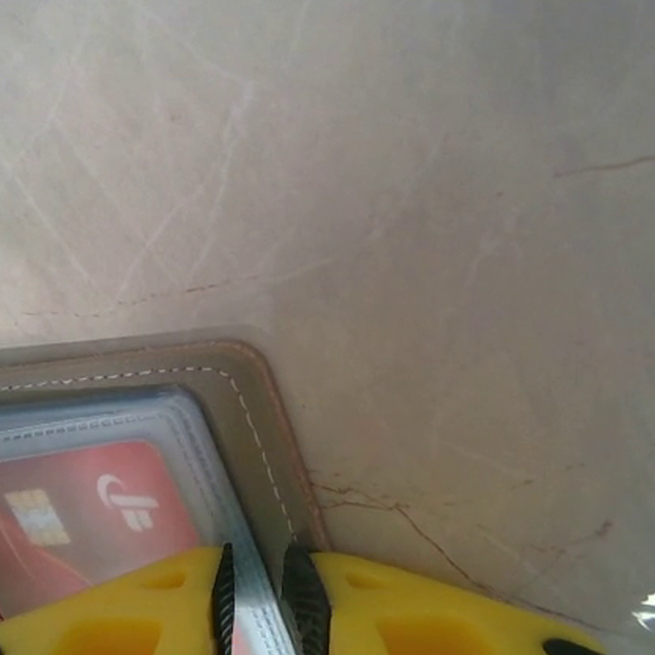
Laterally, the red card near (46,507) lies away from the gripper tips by 4 centimetres left.
